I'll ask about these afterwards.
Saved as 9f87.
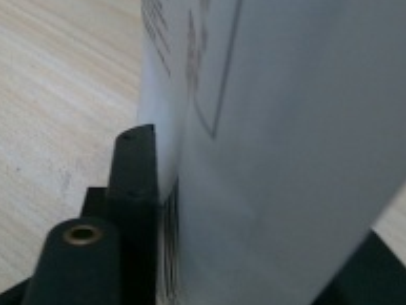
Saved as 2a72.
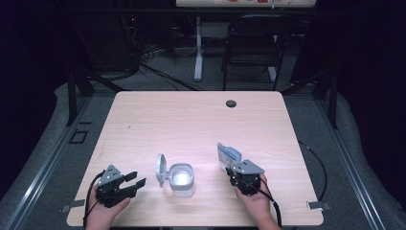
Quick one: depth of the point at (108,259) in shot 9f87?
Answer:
6.5 cm
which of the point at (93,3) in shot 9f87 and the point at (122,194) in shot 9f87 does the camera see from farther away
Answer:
the point at (93,3) in shot 9f87
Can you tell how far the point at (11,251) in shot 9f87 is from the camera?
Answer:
12.5 cm
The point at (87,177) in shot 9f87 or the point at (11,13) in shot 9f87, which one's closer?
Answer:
the point at (87,177) in shot 9f87
